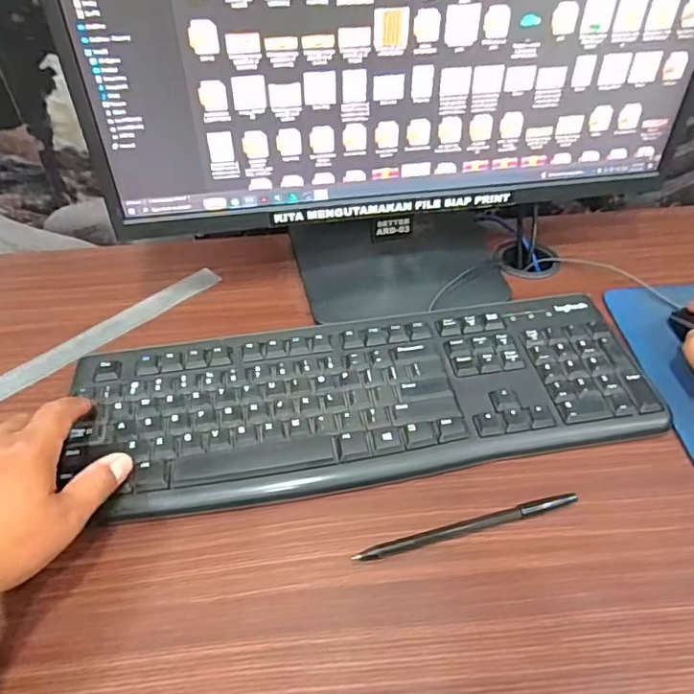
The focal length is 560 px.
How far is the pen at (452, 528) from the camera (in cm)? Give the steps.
Opposite edges: (352, 558), (577, 497)
Real span across the view ≈ 15.0 cm
Span in the image = √((577 − 352)² + (558 − 497)²) = 233 px
Depth = focal length × real span / span in the image = 560 × 15.0 / 233 = 36.1 cm
